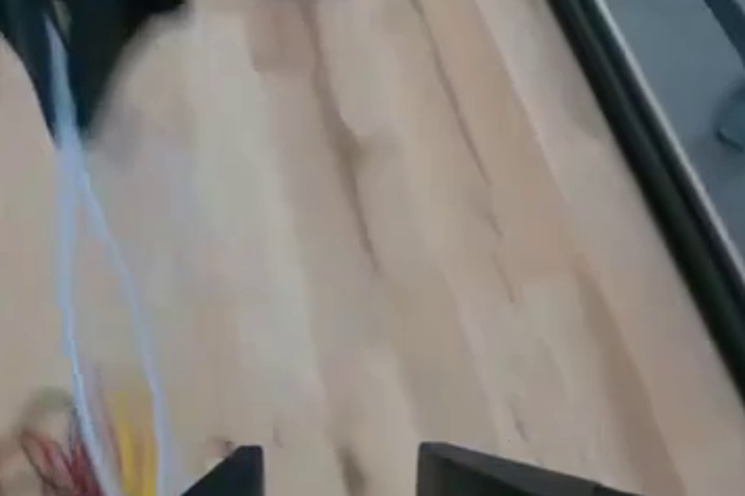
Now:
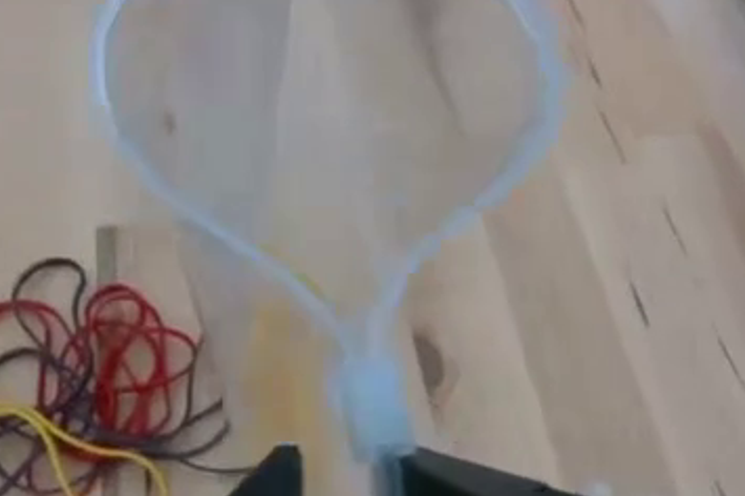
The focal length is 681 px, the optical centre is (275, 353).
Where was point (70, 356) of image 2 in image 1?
[66, 477]
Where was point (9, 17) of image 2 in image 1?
[7, 176]
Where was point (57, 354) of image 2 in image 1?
[56, 476]
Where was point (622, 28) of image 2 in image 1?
[517, 182]
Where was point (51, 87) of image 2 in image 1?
[45, 242]
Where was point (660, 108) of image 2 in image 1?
[544, 255]
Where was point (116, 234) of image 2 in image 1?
[102, 376]
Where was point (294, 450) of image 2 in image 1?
on the gripper
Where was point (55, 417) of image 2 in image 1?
out of view
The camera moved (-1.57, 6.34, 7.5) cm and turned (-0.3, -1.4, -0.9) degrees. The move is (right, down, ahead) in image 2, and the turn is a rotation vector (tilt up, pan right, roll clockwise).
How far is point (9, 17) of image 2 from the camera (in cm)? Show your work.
Same point in image 1: (7, 176)
Lens distortion: small
Corrected for the turn = (7, 176) rotated by (0.3, 1.4, 0.9) degrees = (28, 170)
Disparity in y = 170 - 17 = 153 px
Pixels from centre = 170 - 353 = -183 px
Depth = (focal length * move down - pixels from centre * move ahead) / disparity = (681 * 6.34 - (-183) * 7.5) / 153 = (4317.54 - (-1372.5)) / 153 = 5690.04 / 153 = 37.2 cm
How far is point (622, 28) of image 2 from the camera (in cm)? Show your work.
Same point in image 1: (517, 182)
Lens distortion: small
Corrected for the turn = (517, 182) rotated by (0.3, 1.4, 0.9) degrees = (539, 181)
Disparity in y = 181 - 28 = 153 px
Pixels from centre = 181 - 353 = -172 px
Depth = (focal length * move down - pixels from centre * move ahead) / disparity = (681 * 6.34 - (-172) * 7.5) / 153 = (4317.54 - (-1290)) / 153 = 5607.54 / 153 = 36.7 cm
